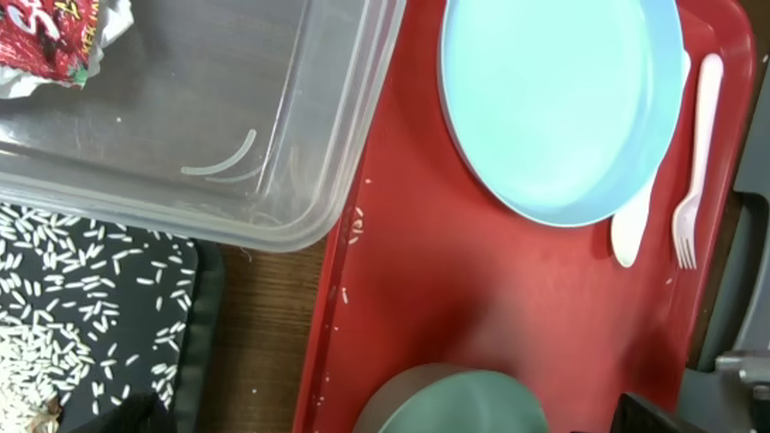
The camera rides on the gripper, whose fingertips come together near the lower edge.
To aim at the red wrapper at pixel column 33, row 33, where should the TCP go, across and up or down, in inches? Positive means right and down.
-4.9, -2.9
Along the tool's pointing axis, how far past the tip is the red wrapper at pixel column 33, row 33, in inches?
4.1
